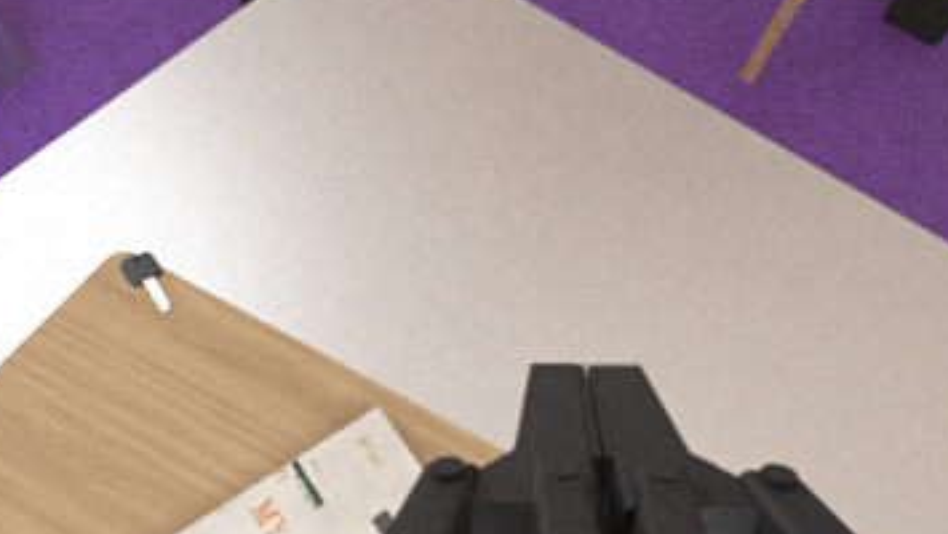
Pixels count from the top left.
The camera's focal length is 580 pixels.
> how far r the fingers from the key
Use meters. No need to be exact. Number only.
0.44
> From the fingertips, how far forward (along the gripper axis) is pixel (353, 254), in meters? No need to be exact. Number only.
0.36
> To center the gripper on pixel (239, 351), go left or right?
left
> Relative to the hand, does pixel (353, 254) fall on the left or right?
left
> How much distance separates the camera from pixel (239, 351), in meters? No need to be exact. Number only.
0.43
